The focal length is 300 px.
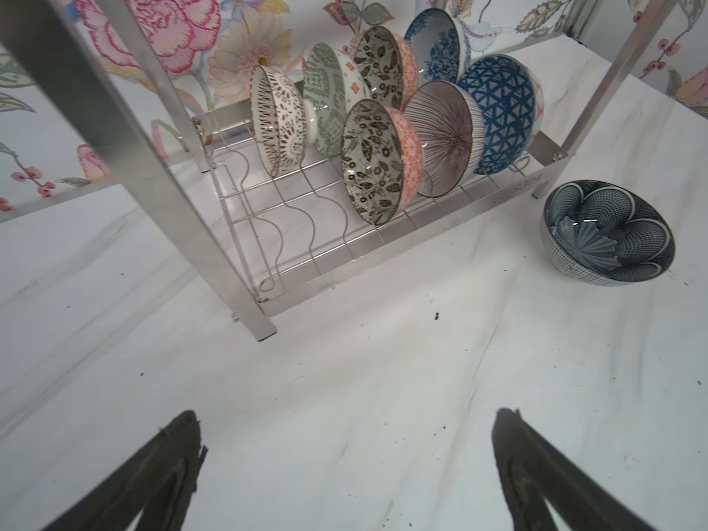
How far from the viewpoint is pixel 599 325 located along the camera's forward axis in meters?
0.313

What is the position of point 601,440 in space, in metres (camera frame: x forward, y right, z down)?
(0.267, 0.215, 0.142)

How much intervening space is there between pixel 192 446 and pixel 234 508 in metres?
0.214

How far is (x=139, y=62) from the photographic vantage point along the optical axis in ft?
0.961

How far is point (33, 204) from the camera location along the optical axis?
1.437 feet

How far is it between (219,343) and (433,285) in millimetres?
238

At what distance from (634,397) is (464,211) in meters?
0.220

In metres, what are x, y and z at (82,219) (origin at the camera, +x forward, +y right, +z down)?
(0.397, -0.371, -0.059)

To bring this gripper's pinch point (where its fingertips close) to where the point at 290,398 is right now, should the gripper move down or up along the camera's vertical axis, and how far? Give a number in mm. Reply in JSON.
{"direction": "down", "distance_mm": 70}

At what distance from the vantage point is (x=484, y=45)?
590mm

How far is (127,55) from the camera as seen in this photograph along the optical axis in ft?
1.213

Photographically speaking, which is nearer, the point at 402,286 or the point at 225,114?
the point at 402,286

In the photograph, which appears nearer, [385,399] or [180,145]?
[385,399]

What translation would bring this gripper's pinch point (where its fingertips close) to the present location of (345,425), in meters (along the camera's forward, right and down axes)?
(0.180, -0.005, 0.087)

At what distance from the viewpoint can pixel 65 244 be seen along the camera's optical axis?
0.378m

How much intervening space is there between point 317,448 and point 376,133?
30.6 cm

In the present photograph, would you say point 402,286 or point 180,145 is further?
point 180,145

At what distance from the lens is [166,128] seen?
0.449 m

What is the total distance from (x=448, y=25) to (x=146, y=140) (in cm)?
40.0

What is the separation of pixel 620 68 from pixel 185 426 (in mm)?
394

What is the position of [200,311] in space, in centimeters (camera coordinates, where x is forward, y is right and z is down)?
(33.0, -17.1, 4.7)

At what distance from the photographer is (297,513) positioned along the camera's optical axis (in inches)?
9.71

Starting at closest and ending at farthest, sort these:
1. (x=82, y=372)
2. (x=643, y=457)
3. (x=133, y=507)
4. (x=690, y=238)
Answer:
1. (x=133, y=507)
2. (x=643, y=457)
3. (x=82, y=372)
4. (x=690, y=238)

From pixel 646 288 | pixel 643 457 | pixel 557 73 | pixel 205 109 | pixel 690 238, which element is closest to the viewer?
pixel 643 457

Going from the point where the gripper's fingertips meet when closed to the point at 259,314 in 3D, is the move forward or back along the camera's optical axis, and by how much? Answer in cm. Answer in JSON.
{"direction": "forward", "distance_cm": 17.7}

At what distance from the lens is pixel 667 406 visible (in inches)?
10.95

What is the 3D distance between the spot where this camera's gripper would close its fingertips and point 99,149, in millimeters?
141
